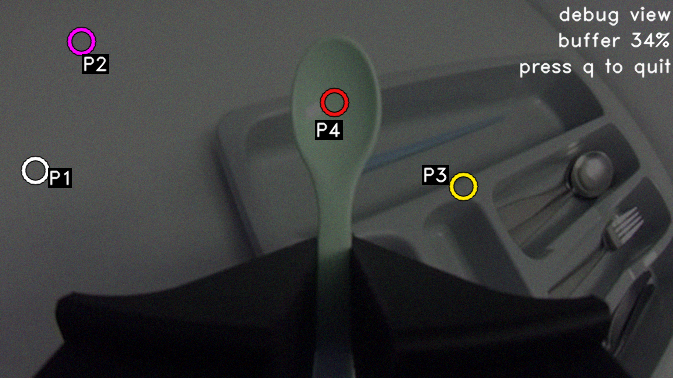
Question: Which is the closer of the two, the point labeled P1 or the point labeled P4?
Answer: the point labeled P4

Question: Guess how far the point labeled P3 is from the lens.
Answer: 20.6 centimetres

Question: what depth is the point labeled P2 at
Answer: 22.7 centimetres

